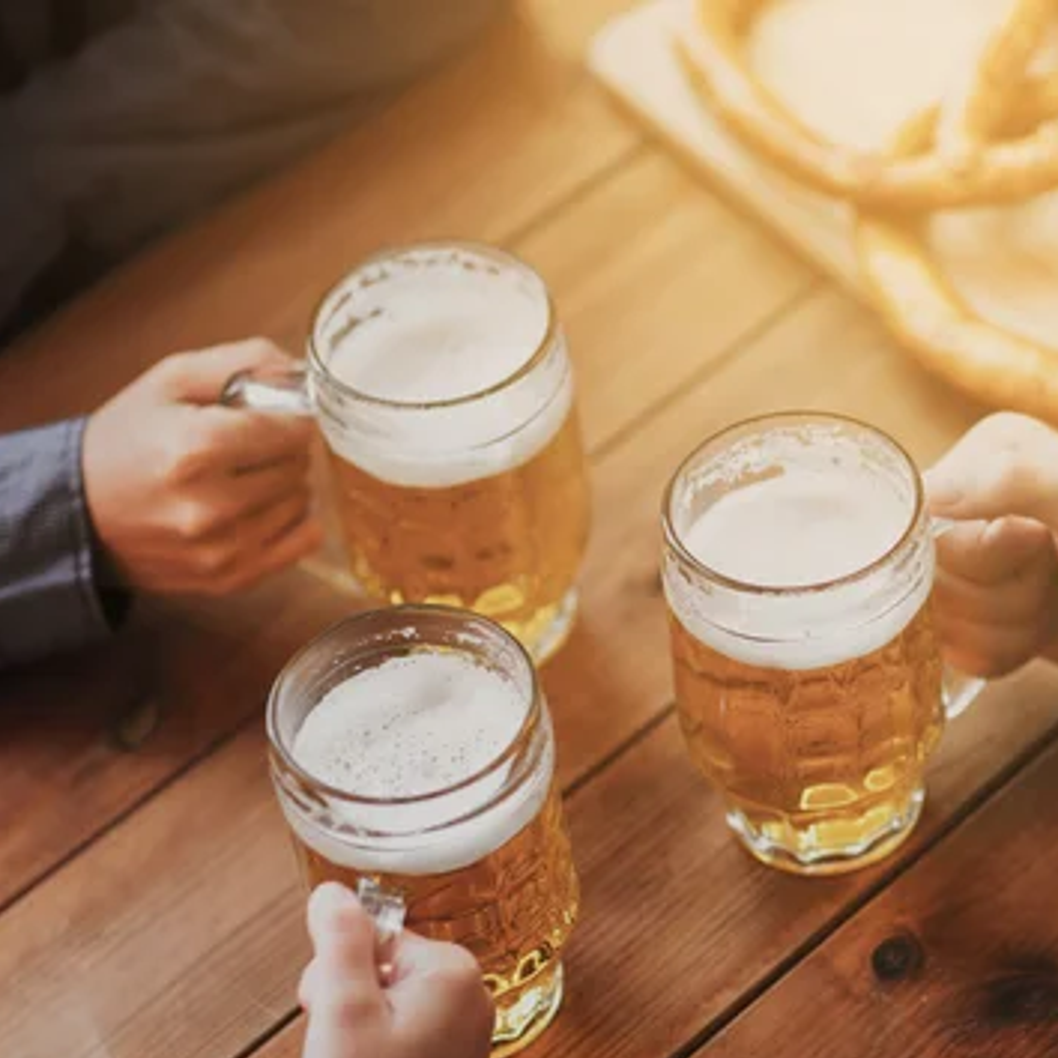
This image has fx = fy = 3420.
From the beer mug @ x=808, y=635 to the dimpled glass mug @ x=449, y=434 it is 6.1 inches.
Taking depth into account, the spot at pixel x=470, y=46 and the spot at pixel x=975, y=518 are 16.2 inches apart.
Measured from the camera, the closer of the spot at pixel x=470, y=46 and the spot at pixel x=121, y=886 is the spot at pixel x=121, y=886.
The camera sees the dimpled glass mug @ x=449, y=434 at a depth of 44.1 inches.
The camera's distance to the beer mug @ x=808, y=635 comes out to 41.2 inches.
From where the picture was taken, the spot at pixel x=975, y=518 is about 44.8 inches away.
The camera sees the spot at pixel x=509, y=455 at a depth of 44.4 inches.
